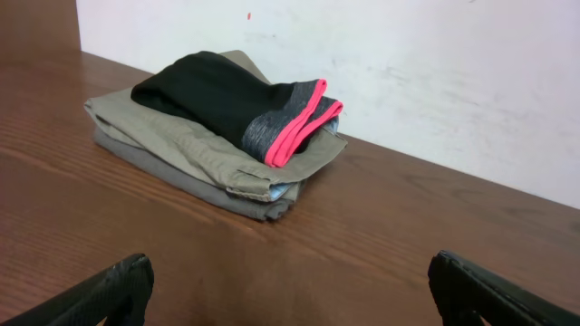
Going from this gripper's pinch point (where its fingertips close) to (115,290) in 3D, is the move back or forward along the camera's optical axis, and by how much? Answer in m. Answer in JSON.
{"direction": "back", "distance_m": 0.020}

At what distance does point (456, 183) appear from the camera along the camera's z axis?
575 mm

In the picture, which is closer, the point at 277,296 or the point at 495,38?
the point at 277,296

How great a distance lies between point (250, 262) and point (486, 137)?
53.5cm

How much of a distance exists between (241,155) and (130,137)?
0.444ft

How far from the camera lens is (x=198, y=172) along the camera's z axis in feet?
1.094

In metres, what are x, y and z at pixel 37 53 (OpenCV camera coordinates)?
(-0.481, -0.207, 0.550)

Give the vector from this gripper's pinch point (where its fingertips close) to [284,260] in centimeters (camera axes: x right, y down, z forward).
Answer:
(-0.8, 6.9, 21.6)

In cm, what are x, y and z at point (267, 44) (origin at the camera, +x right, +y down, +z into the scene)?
(-4.7, -22.7, 56.1)

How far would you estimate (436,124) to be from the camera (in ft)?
1.918

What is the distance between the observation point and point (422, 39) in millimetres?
514

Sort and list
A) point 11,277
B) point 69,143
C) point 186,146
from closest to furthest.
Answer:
point 11,277 < point 186,146 < point 69,143

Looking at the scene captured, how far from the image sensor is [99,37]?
0.611m

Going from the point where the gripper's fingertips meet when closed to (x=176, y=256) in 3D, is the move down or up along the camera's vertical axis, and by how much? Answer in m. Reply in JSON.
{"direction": "down", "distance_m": 0.056}

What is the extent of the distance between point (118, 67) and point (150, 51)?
0.079 meters

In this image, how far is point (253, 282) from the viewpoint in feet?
0.921

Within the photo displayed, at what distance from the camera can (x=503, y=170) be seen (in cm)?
61.0

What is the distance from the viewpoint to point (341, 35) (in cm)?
53.2

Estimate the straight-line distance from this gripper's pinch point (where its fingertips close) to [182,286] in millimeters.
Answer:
204

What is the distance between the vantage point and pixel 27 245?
25.2cm

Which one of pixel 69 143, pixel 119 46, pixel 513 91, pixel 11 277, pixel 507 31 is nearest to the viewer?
pixel 11 277

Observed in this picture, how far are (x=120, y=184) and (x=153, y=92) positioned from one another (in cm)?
11.9

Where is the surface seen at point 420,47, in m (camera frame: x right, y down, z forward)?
(0.227, -0.207, 0.521)

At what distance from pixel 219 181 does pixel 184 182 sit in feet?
0.190

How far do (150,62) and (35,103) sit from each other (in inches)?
9.50

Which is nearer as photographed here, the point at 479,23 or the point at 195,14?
the point at 479,23

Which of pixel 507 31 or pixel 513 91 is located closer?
pixel 507 31
